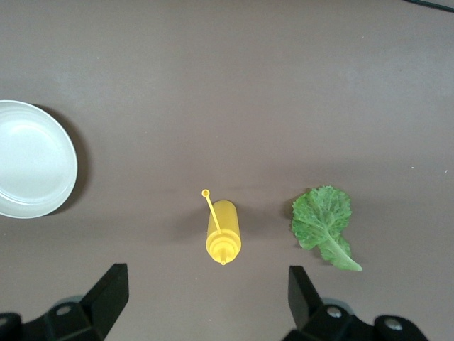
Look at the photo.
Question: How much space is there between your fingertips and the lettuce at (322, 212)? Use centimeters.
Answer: Approximately 37.4 cm.

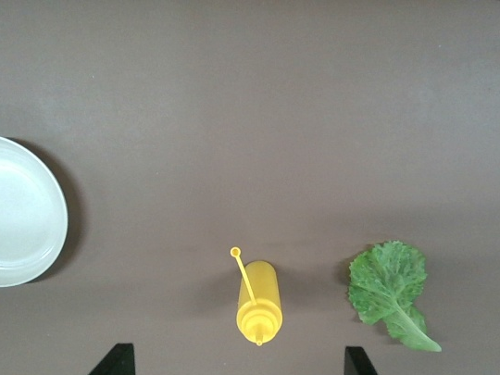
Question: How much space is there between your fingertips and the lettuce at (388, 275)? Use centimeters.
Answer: Approximately 37.3 cm.

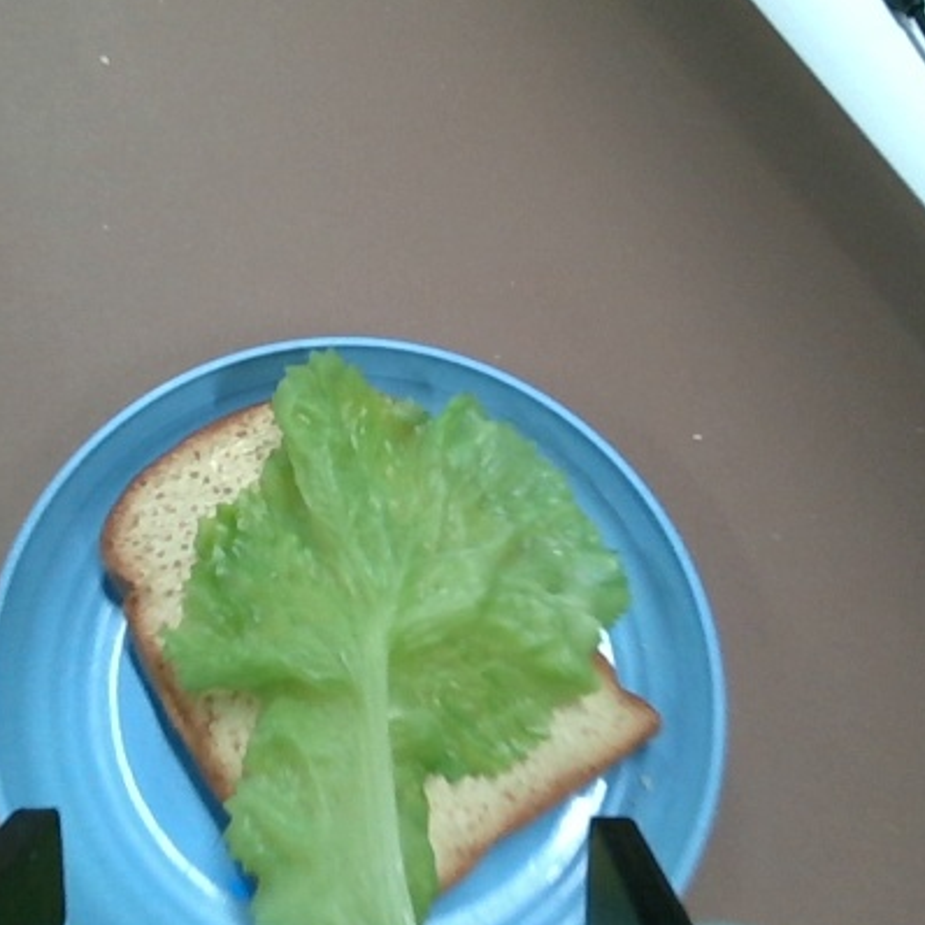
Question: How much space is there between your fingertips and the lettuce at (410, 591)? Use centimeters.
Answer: Approximately 7.3 cm.

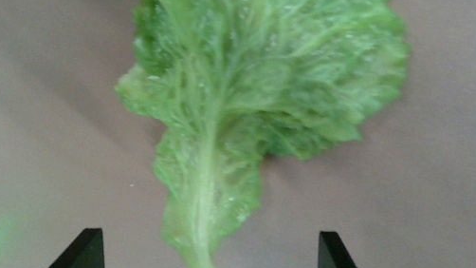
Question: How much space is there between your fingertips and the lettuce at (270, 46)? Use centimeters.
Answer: Approximately 8.9 cm.

